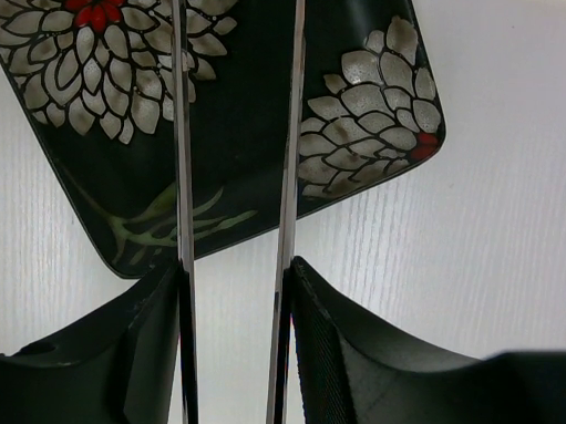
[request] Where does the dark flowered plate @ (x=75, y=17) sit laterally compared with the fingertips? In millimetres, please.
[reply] left 80 mm
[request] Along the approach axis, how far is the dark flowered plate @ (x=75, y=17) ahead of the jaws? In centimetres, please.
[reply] 13.1 cm
